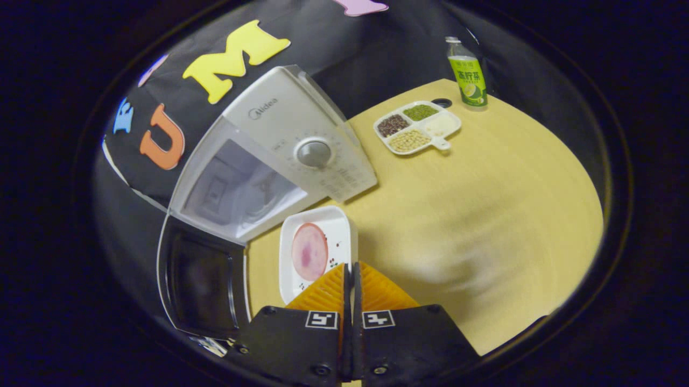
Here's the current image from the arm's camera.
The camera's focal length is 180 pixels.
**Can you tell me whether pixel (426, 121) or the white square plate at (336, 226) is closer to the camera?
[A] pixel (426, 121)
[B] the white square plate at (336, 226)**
B

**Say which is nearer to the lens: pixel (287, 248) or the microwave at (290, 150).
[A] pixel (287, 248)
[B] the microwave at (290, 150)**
B

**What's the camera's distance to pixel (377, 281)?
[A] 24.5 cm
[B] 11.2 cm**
B

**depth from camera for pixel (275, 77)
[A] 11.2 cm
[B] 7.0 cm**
A

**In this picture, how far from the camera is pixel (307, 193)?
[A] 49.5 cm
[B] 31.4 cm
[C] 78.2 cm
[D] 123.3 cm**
B

